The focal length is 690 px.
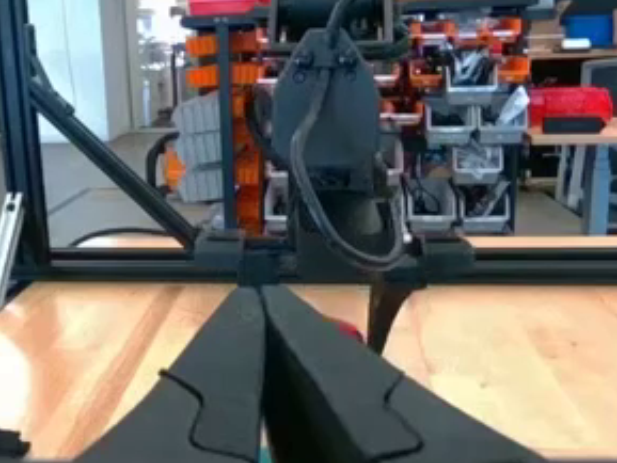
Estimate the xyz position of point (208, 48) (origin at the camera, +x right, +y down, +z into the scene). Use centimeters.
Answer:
(-40.4, -73.4, 271.4)

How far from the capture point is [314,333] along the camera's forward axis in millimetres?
87

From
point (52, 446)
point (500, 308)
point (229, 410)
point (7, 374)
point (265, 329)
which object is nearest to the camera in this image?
point (229, 410)

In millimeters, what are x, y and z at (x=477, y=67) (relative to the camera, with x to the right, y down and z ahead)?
(506, -508, 2222)

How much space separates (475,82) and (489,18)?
0.648ft

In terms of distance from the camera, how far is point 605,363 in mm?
592

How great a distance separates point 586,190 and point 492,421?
238.1 cm

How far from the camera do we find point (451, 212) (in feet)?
7.731

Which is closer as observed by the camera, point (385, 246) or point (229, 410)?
point (229, 410)

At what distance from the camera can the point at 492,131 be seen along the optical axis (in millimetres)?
2207

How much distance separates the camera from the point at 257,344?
8.3 cm

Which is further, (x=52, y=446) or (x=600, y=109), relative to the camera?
(x=600, y=109)

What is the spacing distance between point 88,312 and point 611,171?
2590mm

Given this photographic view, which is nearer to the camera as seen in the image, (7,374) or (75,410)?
(75,410)

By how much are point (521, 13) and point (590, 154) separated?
68.7 centimetres

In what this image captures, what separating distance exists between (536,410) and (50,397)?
0.356 metres

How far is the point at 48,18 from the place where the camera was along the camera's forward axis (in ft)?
14.863

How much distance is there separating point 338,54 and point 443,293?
1.382 feet

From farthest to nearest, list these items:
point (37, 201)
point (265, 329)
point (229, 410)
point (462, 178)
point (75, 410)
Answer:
point (462, 178)
point (37, 201)
point (75, 410)
point (265, 329)
point (229, 410)

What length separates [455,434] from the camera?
0.065 metres

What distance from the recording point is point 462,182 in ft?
7.504

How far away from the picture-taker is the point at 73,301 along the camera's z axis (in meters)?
0.717

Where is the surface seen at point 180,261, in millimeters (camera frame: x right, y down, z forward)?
(-150, 35, 794)
